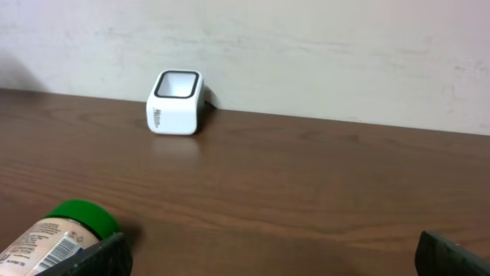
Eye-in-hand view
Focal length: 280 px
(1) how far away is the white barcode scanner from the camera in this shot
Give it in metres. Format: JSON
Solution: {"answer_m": 0.48}
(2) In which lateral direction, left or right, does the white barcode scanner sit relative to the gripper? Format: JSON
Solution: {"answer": "left"}
